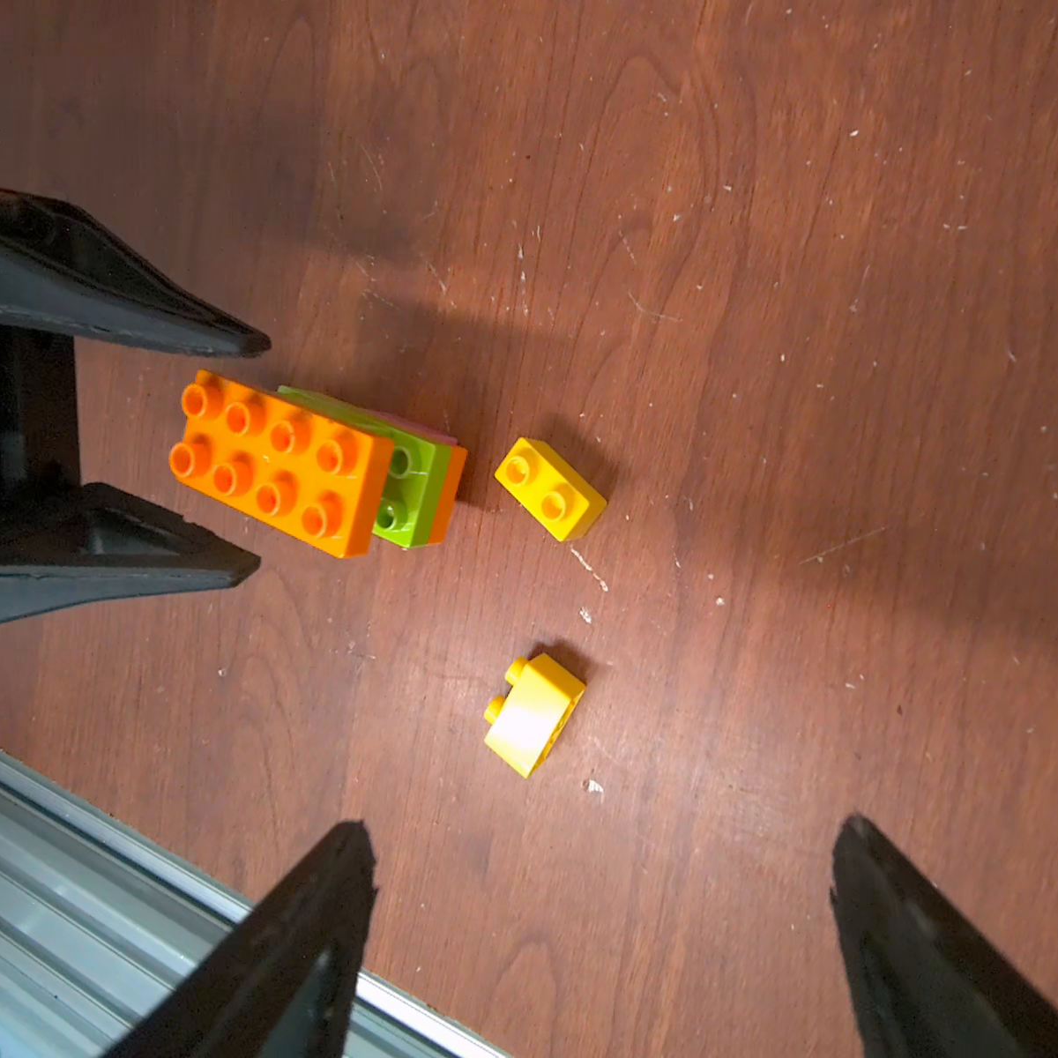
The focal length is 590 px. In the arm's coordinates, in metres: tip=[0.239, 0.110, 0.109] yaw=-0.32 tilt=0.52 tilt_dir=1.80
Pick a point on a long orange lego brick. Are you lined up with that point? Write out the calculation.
Long orange lego brick: at (266, 457)
Spot straight below the gripper: (699, 680)
Gap right in the image ≈ -0.113 m
Gap up in the image ≈ 0.065 m
Image right, in the arm's axes = (cos(yaw), sin(yaw)) = (cos(-0.32), sin(-0.32)) = (0.949, -0.315)
Image up, in the arm's axes = (-sin(yaw), cos(yaw)) = (0.315, 0.949)
Move = gap right × image right + gap up × image up = -0.113 × (0.949, -0.315) + 0.065 × (0.315, 0.949) = (-0.087, 0.097) m
Target = tip + move = (0.239, 0.110) + (-0.087, 0.097) = (0.152, 0.207) m
Distance to move = √((-0.087)² + 0.097²) = 0.130 m
Lined up (within 0.02 m)? 0.130 ≥ 0.02, so no
